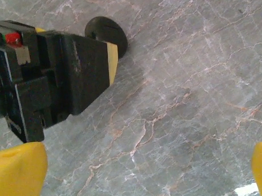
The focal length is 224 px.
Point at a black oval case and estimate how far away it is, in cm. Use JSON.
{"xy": [106, 32], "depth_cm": 21.8}
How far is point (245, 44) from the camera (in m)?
0.233
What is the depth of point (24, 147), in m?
0.084
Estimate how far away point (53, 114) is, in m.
0.153
